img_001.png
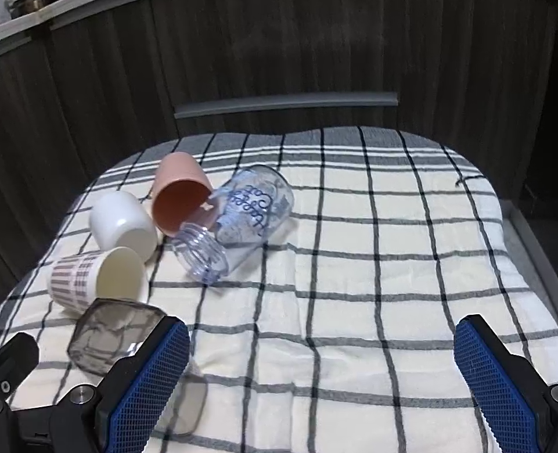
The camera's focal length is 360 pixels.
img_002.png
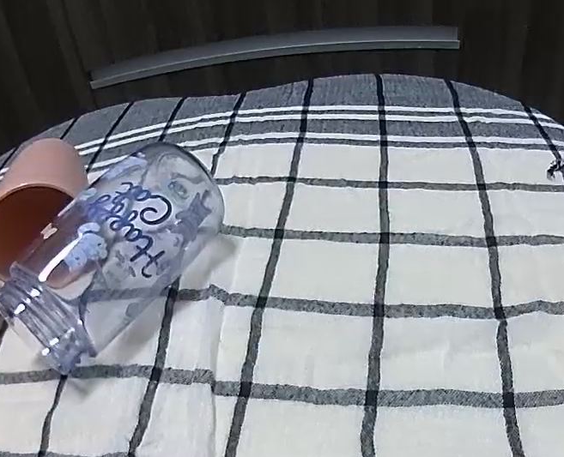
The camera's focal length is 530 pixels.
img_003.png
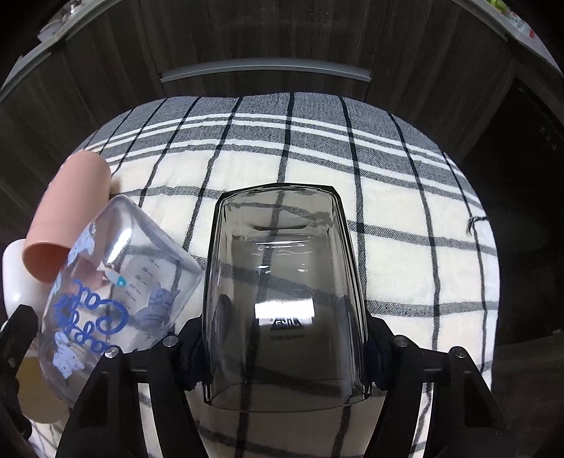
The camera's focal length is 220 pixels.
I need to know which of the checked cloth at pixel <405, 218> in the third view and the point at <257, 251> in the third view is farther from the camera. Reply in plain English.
The checked cloth at pixel <405, 218> in the third view, I'd say.

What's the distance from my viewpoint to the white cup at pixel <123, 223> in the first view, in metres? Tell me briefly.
Estimated at 0.335 metres.

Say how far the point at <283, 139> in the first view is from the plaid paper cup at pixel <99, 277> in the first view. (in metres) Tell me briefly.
Estimated: 0.374 metres.

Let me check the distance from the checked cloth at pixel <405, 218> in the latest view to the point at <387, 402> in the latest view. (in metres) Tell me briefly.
Approximately 0.138 metres.

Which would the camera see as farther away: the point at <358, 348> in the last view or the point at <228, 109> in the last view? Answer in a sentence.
That's the point at <228, 109> in the last view.

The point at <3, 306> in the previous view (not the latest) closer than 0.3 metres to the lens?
Yes.

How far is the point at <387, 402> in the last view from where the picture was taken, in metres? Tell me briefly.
Close to 0.046 metres.

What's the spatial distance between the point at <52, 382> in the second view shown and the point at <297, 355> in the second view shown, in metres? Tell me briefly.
Straight line: 0.135 metres.

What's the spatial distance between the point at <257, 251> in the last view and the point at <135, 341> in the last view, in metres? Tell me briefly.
About 0.072 metres.

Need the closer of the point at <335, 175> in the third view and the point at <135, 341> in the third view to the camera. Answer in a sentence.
That would be the point at <135, 341> in the third view.

